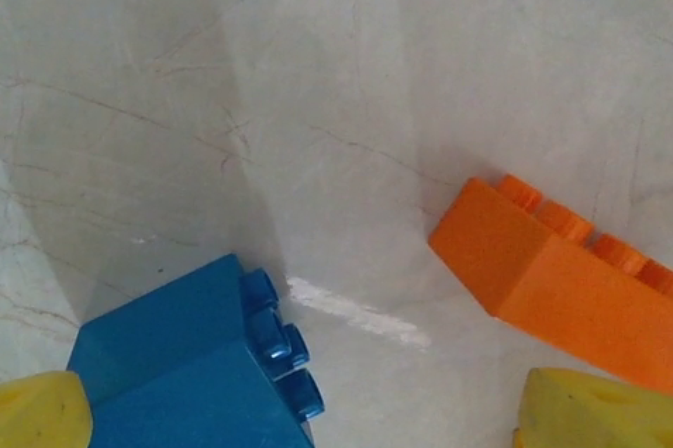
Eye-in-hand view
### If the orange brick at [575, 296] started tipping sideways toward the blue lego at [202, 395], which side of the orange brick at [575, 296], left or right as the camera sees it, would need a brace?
left

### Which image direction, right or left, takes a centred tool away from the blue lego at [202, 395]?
right

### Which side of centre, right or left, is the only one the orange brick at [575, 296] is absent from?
left

